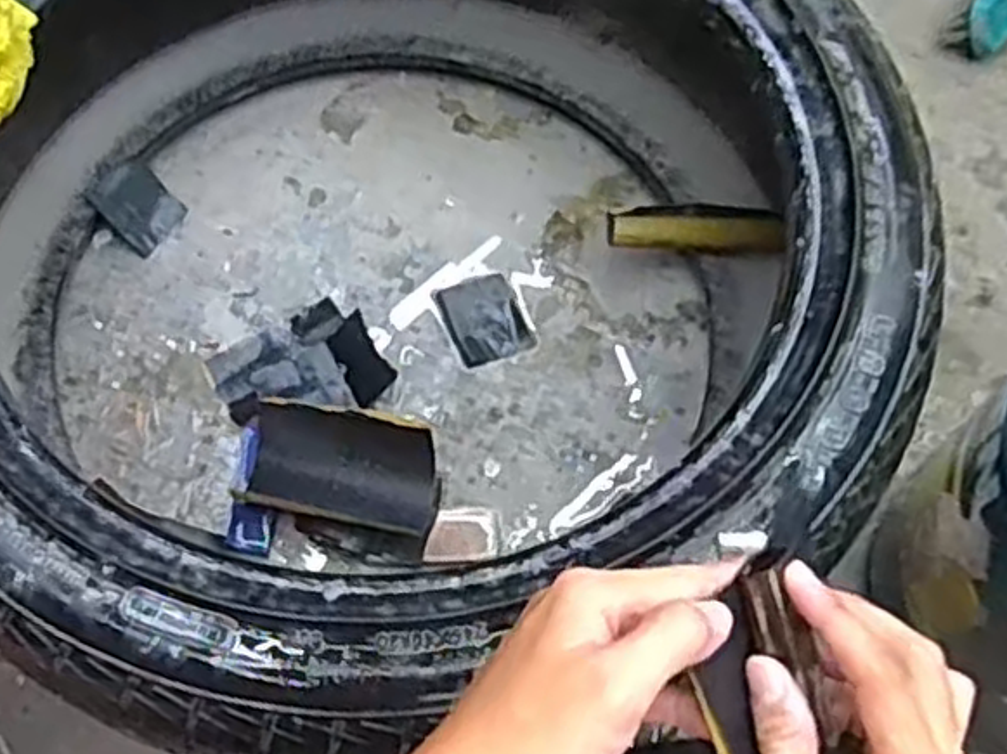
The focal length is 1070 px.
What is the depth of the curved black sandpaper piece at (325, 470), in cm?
77.5
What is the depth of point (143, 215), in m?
0.895
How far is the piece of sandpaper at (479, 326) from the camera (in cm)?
86.4
